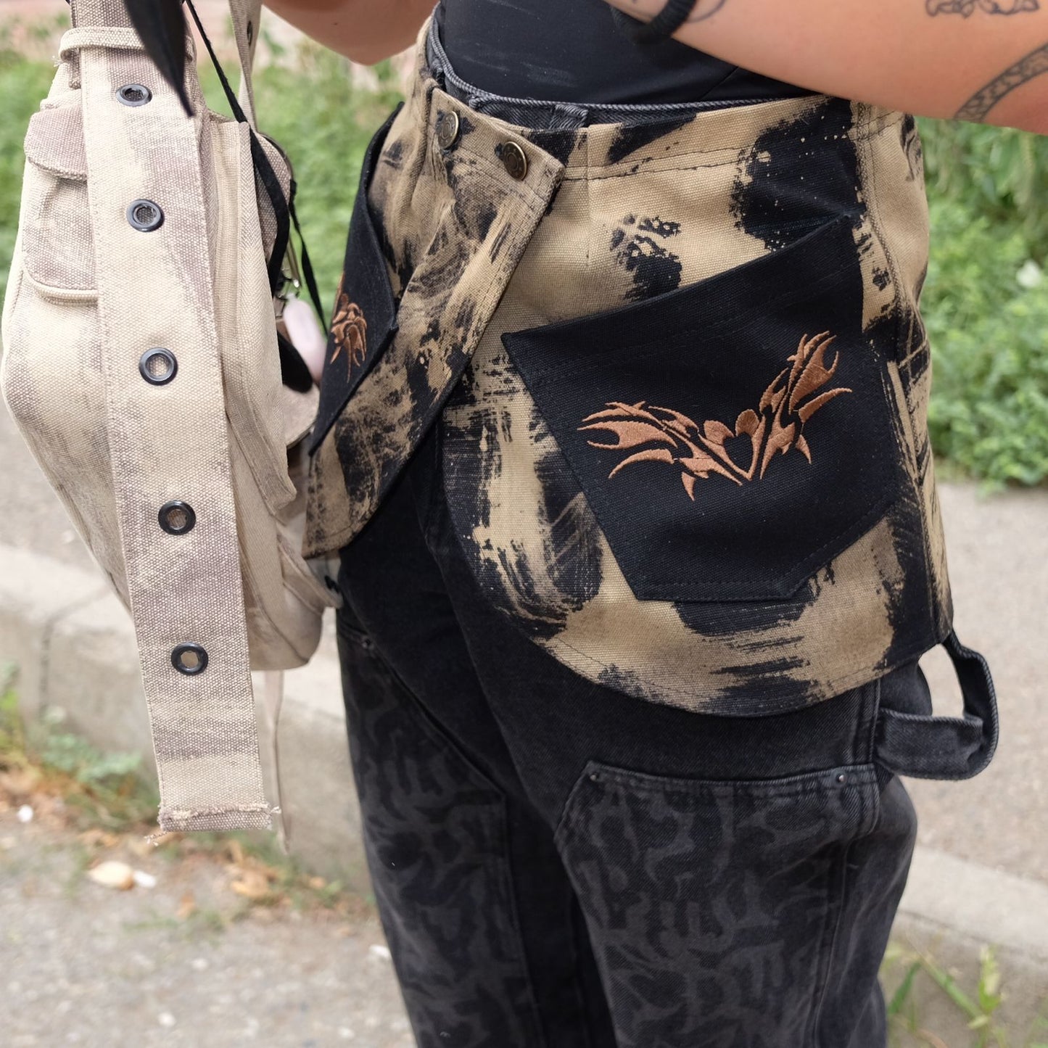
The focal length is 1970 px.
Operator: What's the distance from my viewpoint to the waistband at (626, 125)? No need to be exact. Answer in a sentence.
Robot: Measured from the camera, the waistband at (626, 125) is 99 cm away.
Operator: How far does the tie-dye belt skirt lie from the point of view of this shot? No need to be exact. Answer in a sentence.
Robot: In camera coordinates, the tie-dye belt skirt has a depth of 102 cm.
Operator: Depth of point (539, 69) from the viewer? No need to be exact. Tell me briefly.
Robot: In camera coordinates, point (539, 69) has a depth of 103 cm.
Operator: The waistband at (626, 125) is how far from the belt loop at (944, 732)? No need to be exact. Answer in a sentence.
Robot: The waistband at (626, 125) lies at a distance from the belt loop at (944, 732) of about 37 cm.
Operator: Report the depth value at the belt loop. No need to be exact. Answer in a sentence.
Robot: The belt loop has a depth from the camera of 107 cm.
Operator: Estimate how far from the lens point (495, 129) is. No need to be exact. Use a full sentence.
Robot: The distance between the camera and point (495, 129) comes out to 103 cm.
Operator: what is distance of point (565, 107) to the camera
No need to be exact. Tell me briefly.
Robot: Looking through the camera, point (565, 107) is about 101 cm away.
